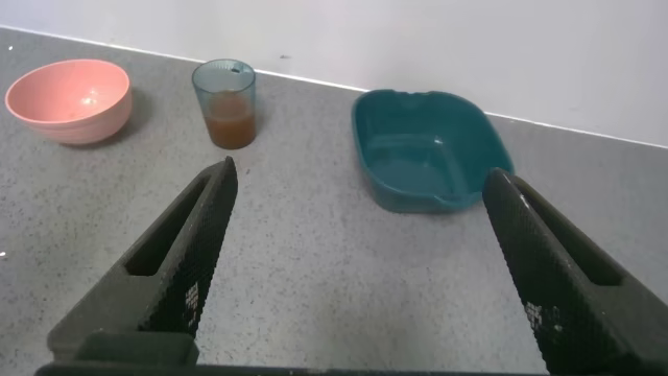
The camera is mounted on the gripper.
what depth is the cup seen at (225, 102) at
Measure in cm. Leave out the unit.
44.8
Guess how far the tub seen at (428, 148) is from the lens. Measure in cm. Leave out the unit.
56.0
What's the distance from my viewpoint to point (36, 178)? Measure in cm. Leave out the unit.
45.5
